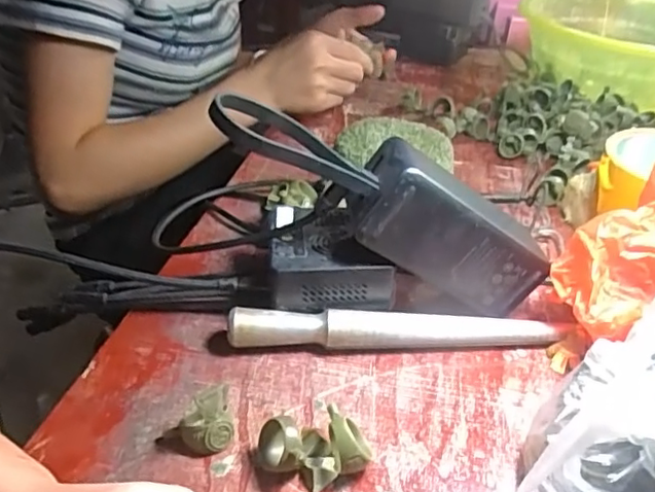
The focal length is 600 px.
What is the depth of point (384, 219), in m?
0.323
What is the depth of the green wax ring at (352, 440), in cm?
30.3
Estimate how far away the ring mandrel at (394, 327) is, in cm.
37.4
